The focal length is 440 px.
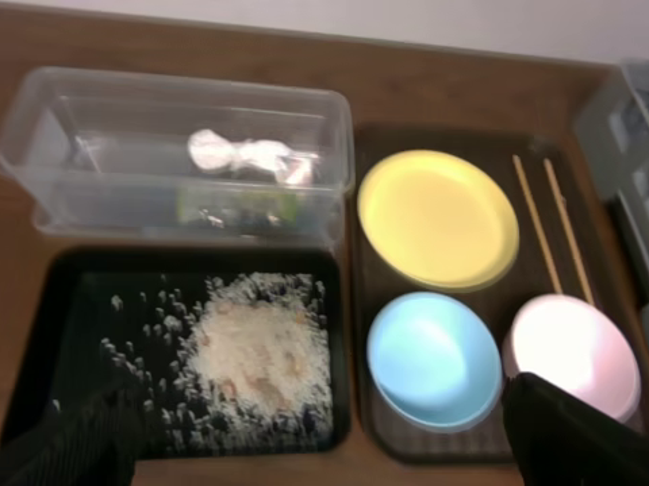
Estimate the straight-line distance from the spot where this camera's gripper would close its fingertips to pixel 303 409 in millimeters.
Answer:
319

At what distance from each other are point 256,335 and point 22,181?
0.825 ft

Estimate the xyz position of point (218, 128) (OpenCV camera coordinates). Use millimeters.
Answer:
(-122, -131, 504)

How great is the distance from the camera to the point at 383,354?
16.29 inches

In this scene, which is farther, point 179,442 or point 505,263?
point 505,263

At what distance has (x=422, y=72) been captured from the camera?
65.7cm

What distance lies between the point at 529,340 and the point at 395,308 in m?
0.145

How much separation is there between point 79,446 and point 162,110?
468mm

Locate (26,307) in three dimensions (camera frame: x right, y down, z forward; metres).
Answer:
(-0.283, 0.061, 0.411)

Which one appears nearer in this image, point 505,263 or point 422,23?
point 505,263

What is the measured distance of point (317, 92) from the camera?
18.07 inches

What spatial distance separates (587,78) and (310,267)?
1.873ft

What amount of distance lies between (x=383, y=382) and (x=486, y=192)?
27.0 centimetres

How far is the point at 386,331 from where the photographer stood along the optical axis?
0.411m

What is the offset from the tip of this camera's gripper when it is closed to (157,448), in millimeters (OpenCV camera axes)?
(-138, 139, 269)

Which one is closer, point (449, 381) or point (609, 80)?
point (449, 381)

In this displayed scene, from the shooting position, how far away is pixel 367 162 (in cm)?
54.7

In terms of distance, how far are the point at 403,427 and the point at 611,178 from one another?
1.354ft

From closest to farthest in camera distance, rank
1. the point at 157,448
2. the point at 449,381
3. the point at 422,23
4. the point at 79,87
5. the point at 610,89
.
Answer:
the point at 157,448 → the point at 449,381 → the point at 79,87 → the point at 610,89 → the point at 422,23

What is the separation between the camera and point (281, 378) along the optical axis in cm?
40.3

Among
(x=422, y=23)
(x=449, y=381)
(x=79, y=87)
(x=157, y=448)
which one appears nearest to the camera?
(x=157, y=448)

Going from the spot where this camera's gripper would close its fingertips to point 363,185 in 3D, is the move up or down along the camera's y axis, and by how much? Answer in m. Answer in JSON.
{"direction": "up", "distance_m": 0.100}

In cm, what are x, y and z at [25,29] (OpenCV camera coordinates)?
(-42.0, -30.1, 60.7)

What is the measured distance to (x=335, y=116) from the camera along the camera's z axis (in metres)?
0.464

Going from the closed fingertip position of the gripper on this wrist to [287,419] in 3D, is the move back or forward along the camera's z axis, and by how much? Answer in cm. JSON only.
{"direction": "forward", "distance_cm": 29.2}

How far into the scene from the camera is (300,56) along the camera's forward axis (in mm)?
643

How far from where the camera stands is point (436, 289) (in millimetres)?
469
